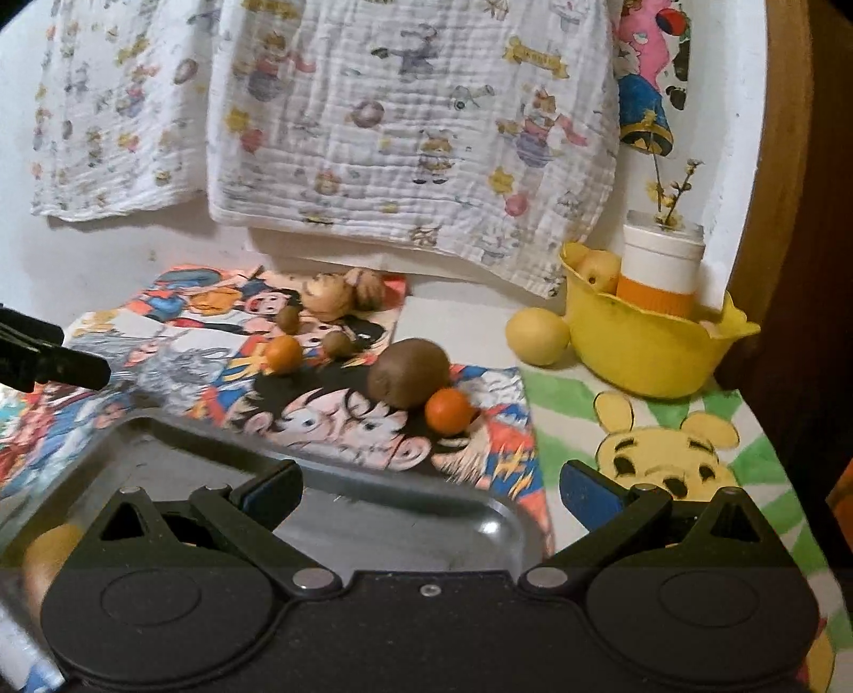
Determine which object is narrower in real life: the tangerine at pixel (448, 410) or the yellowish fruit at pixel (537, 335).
tangerine
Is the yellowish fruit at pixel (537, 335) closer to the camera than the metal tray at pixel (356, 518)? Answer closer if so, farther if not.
farther
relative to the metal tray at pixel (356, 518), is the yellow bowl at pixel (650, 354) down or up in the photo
up
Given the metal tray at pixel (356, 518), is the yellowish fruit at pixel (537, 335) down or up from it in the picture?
up
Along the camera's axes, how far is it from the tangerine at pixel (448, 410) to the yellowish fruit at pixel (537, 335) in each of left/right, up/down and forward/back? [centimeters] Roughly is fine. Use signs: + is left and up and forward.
[-9, 6, 8]
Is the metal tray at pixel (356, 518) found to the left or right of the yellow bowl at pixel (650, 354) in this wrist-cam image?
left
